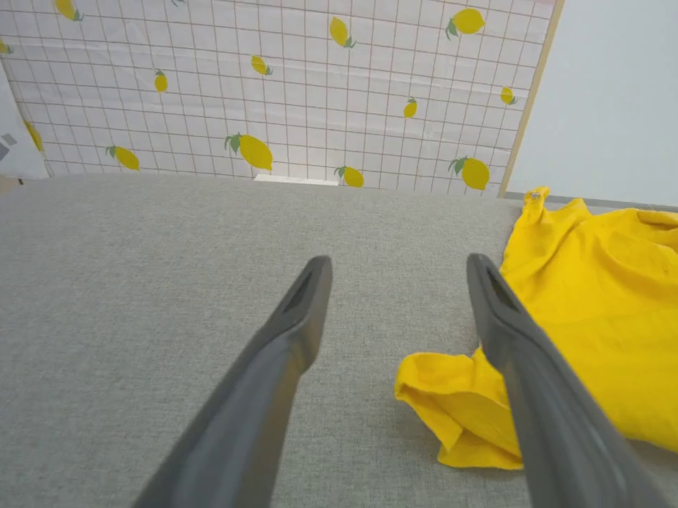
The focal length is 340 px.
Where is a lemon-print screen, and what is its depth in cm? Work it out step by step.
Location: (255, 92)
Edges: (14, 97), (530, 97)
Apparent span = 530 - 14 = 516 px
Physical span ≈ 124.9 cm
Depth = focal length · physical span / apparent span = 340 · 124.9 / 516 = 82.3 cm
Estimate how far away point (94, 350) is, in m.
0.20
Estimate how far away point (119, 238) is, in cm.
28.8
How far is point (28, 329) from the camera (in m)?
0.20
